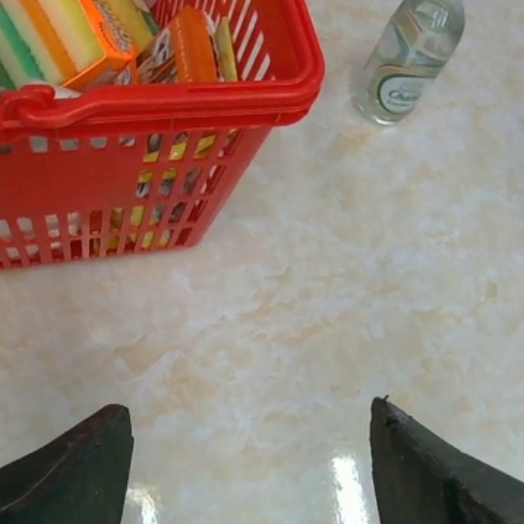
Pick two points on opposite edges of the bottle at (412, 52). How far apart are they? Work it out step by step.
Real size ≈ 6.1 cm
Edges: (382, 36), (441, 68)
Apparent size = √((441 − 382)² + (68 − 36)²) = 67 px
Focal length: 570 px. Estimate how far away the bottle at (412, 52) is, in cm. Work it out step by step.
Depth = focal length × real size ÷ apparent size = 570 × 6.1 ÷ 67 = 51.9 cm
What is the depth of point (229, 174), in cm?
37.5
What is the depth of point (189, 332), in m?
0.492
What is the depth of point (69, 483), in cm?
9.9
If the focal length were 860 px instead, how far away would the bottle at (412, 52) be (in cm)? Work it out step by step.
Depth = focal length × real size ÷ apparent size = 860 × 6.1 ÷ 67 = 78.3 cm
